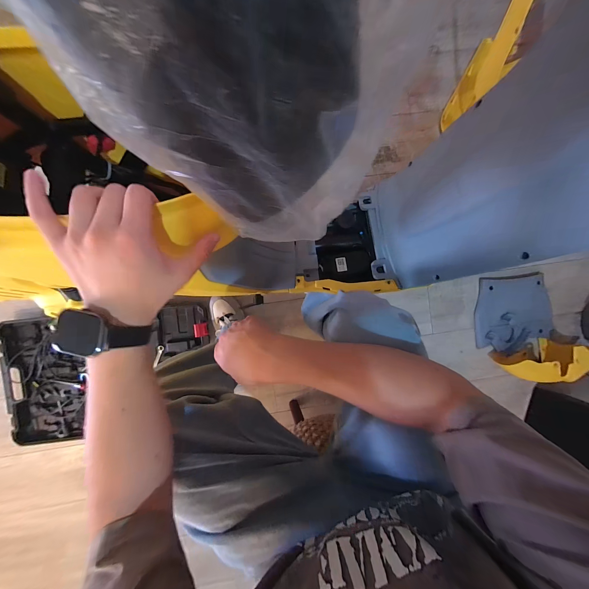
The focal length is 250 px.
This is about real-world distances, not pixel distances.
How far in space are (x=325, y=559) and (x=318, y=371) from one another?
18.7 centimetres

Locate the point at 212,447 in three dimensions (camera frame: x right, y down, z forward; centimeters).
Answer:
(-12.6, 23.6, 38.3)

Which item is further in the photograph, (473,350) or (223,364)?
(473,350)

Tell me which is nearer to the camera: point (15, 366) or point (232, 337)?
point (232, 337)

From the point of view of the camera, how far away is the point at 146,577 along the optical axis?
225mm

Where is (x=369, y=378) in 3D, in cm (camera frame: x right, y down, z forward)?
(8.7, 9.8, 29.1)

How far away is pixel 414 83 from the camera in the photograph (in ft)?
2.96

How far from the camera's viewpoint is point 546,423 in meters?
0.87

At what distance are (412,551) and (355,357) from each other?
188 millimetres

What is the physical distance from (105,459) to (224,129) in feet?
1.07

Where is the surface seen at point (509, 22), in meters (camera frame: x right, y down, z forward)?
(0.540, -0.685, 0.626)

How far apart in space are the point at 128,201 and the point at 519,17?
976 mm

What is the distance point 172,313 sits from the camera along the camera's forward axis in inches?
33.51

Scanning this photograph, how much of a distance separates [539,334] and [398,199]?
864 millimetres

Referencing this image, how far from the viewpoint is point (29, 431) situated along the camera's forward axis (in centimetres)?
82.7

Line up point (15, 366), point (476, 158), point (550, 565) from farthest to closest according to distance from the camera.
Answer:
point (15, 366) > point (476, 158) > point (550, 565)

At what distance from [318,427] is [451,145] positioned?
0.70 m

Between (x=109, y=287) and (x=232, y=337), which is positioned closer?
(x=109, y=287)

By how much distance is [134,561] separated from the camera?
9.03 inches

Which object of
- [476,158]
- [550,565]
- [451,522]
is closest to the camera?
[550,565]

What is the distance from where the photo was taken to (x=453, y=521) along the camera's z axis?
0.27 metres

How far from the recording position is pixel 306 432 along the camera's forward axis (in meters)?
0.65

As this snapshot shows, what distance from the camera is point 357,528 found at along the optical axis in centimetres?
28.4
